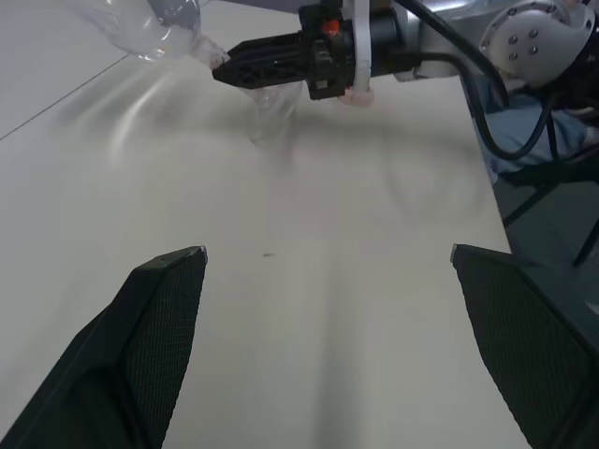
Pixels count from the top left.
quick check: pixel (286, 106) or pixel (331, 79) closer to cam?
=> Pixel (331, 79).
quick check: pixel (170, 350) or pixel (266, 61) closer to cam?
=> Pixel (170, 350).
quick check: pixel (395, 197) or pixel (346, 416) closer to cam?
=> Pixel (346, 416).
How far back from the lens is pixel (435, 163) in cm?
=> 32.1 centimetres.
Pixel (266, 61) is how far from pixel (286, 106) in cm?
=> 9.4 centimetres.
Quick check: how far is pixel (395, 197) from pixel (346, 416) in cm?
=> 16.5 centimetres.
